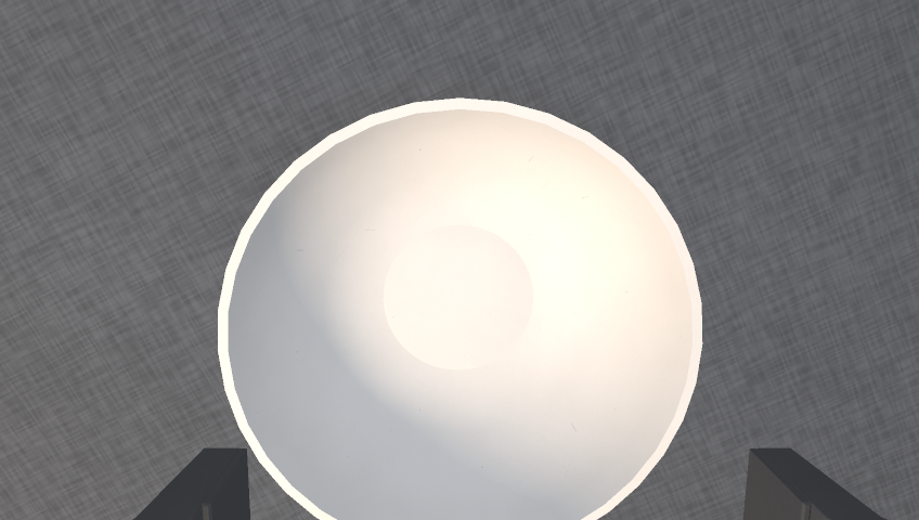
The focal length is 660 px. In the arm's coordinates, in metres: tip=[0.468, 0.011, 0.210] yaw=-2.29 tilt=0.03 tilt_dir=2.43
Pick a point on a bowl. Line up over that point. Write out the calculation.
Bowl: at (460, 320)
Where the gripper would land: (472, 310)
Error right in the image ≈ -0.005 m
Error up in the image ≈ -0.004 m
Image right, in the arm's axes = (cos(yaw), sin(yaw)) = (cos(-2.29), sin(-2.29)) = (-0.659, -0.752)
Image up, in the arm's axes = (-sin(yaw), cos(yaw)) = (0.752, -0.659)
Move = error right × image right + error up × image up = -0.005 × (-0.659, -0.752) + (-0.004) × (0.752, -0.659) = (0.000, 0.006) m
New position = tip + move = (0.468, 0.011) + (0.000, 0.006) = (0.468, 0.017) m
Length of the move = √(0.000² + 0.006²) = 0.006 m
Lined up before moving (within 0.02 m)? 0.006 < 0.02, so yes
